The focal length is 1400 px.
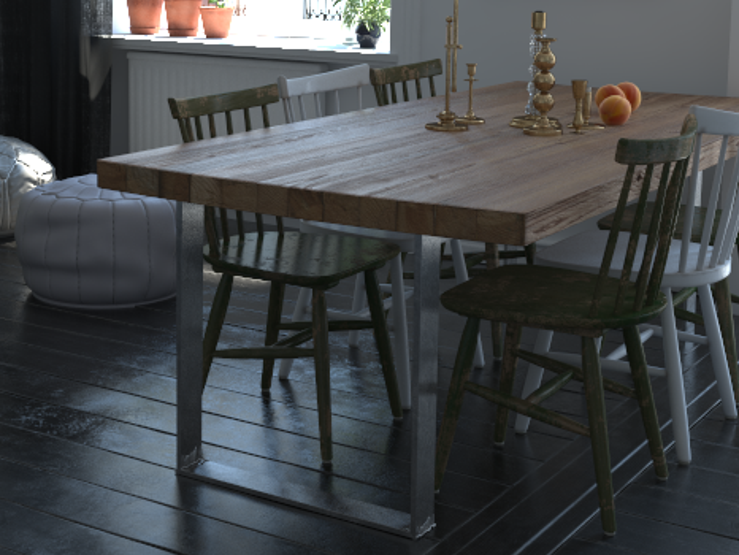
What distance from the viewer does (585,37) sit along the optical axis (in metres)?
4.94

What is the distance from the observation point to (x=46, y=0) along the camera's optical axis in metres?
6.02

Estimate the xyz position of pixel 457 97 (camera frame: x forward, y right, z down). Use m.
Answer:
(4.35, 0.27, -0.56)

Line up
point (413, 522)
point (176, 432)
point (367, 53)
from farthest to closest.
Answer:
1. point (367, 53)
2. point (176, 432)
3. point (413, 522)

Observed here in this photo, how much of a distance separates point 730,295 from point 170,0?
3.15 metres

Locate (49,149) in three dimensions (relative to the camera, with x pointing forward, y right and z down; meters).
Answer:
(6.18, -1.44, -0.57)

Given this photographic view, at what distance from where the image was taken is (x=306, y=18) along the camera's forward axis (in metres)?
6.07

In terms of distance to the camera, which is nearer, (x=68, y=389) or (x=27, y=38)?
(x=68, y=389)

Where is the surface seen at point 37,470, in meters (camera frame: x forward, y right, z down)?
(3.20, -0.76, 0.44)

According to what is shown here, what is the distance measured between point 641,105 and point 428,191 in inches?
67.4

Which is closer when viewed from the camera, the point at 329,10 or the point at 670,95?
the point at 670,95

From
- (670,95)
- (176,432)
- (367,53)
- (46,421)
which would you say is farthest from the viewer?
(367,53)

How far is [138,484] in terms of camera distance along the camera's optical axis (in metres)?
3.14

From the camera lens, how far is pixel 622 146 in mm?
2726

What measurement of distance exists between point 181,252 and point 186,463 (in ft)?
1.62

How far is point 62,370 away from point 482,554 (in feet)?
5.08

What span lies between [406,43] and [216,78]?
96 centimetres

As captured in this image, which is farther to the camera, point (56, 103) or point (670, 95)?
point (56, 103)

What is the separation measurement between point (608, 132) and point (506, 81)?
1526mm

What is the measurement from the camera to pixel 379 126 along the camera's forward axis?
368 cm

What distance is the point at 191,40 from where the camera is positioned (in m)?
5.87

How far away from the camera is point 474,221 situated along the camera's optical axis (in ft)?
8.48

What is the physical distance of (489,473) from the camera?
3.27 metres
